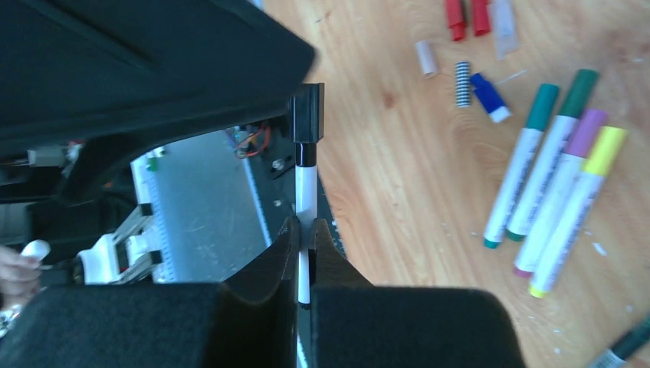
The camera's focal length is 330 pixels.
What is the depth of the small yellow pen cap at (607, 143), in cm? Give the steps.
Physical size ≈ 3.0 cm
Opposite edges: (594, 173), (615, 127)
Size in the image = sqrt((615 - 594)^2 + (173 - 127)^2) = 51 px
Distance = focal length * physical size / size in the image = 330 * 3.0 / 51 = 19.4 cm
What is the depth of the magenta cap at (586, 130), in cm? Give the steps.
Physical size ≈ 3.1 cm
Opposite edges: (574, 155), (598, 109)
Size in the image = sqrt((598 - 574)^2 + (155 - 109)^2) = 52 px
Distance = focal length * physical size / size in the image = 330 * 3.1 / 52 = 19.7 cm
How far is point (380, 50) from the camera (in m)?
0.321
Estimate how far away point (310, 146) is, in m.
0.132
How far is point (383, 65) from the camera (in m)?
0.319
